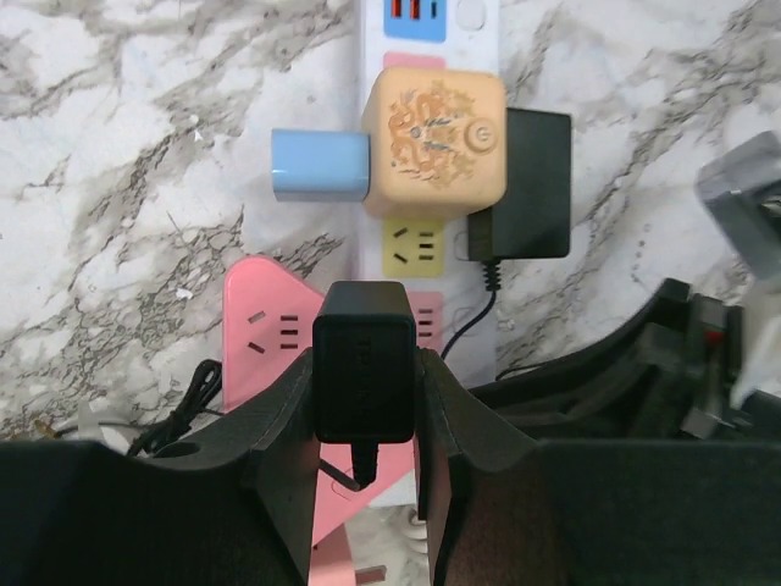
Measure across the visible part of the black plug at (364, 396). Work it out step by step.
True size ≈ 6.9 cm
Edge pixels: (364, 281), (364, 487)
Size in pixels = 487 - 281 = 206 px
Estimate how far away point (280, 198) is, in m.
0.227
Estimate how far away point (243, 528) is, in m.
0.070
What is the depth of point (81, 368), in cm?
25.3
